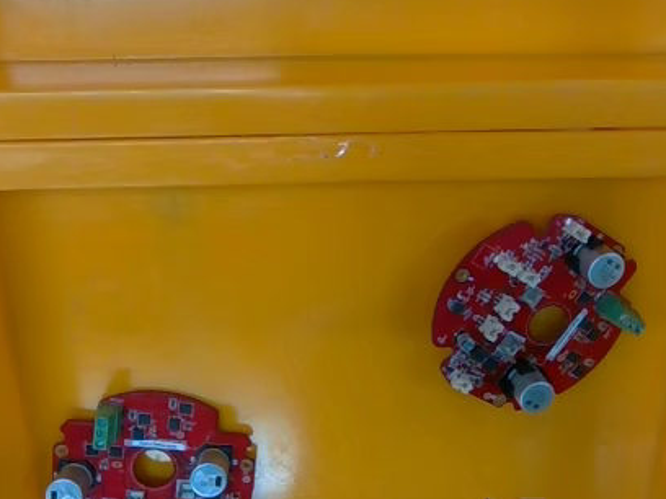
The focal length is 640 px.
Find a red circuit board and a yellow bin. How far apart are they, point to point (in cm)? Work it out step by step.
Red circuit board: at (178, 426), depth ≈ 29.1 cm
Yellow bin: at (270, 155), depth ≈ 19.7 cm
Offset across the image ≈ 12.5 cm
Depth offset = 29.1 - 19.7 = 9.4 cm
Distance = √(offset across the image² + depth offset²) = √(12.5² + 9.4²) = 15.6 cm
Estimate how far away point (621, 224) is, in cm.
27.5
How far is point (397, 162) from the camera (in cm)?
19.9
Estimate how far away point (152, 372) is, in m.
0.286
